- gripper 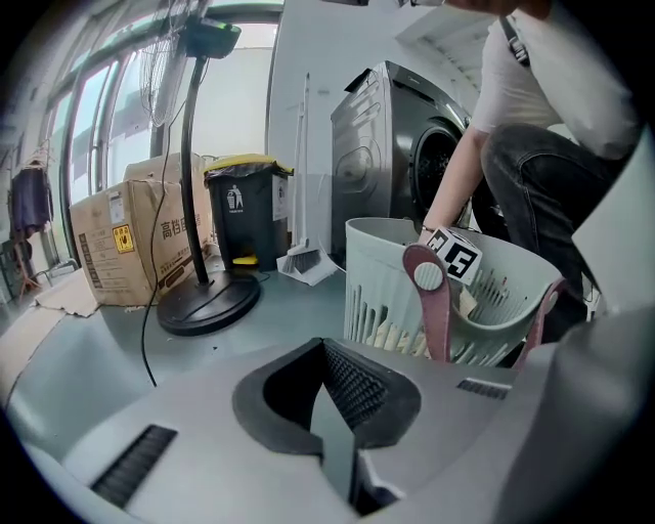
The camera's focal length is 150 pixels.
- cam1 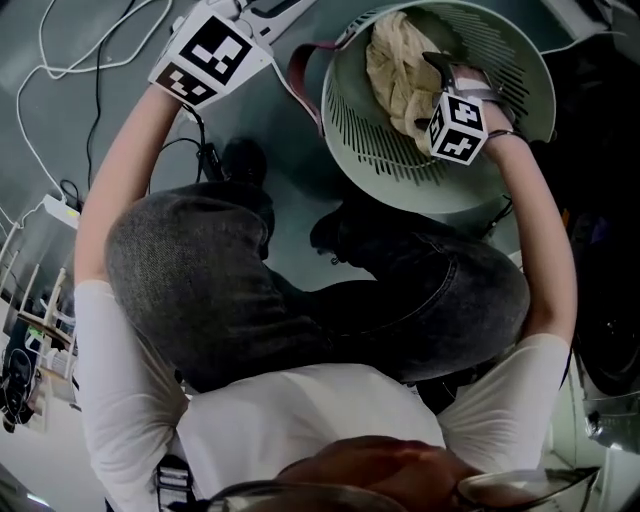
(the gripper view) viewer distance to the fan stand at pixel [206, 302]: 42.1 centimetres
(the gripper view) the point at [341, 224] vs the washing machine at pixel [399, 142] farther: the point at [341, 224]
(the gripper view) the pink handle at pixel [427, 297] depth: 9.6 centimetres
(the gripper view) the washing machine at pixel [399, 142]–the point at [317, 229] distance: 61.9 centimetres
